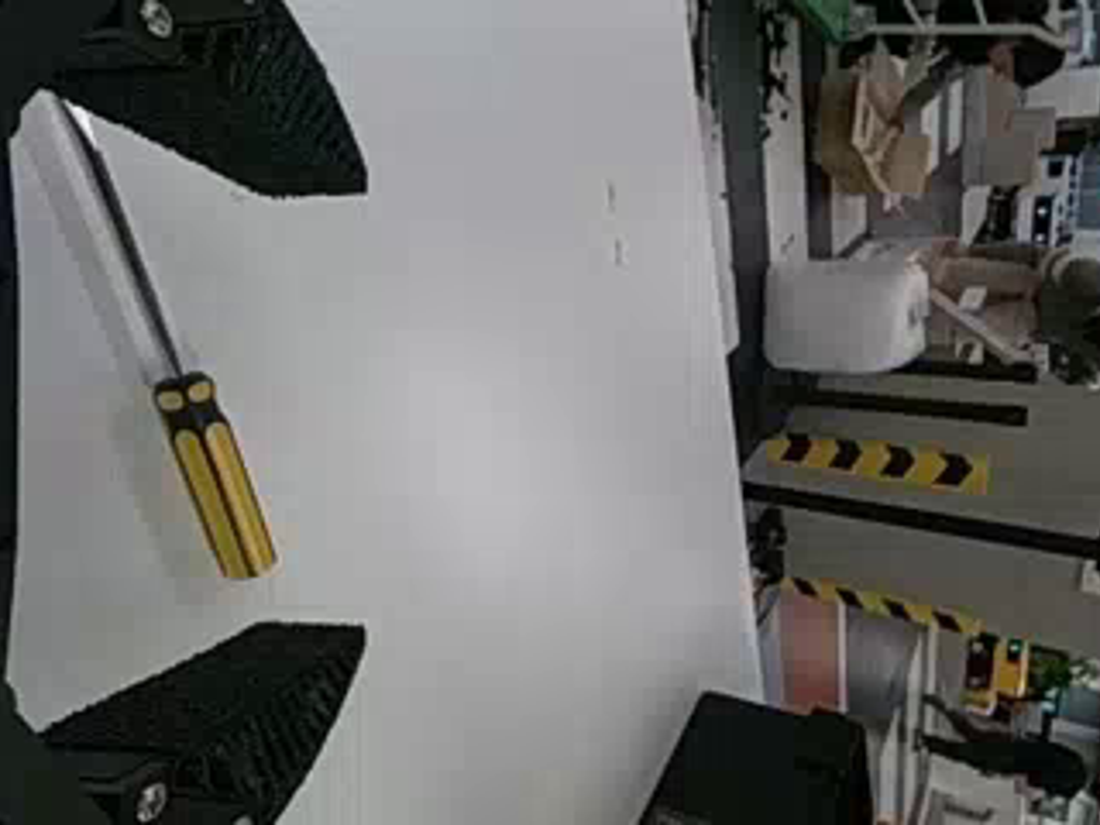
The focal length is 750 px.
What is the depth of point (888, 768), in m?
6.01
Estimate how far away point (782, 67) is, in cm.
263.7
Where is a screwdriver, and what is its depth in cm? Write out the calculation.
Pixel: (183, 390)
Endpoints: (82, 126), (254, 575)
Size in the image = √((254 − 82)² + (575 − 126)²) = 481 px
Actual size ≈ 15.8 cm
Distance from the camera = focal length × actual size ÷ size in the image = 750 × 15.8 ÷ 481 = 24.6 cm
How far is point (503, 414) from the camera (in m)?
0.42
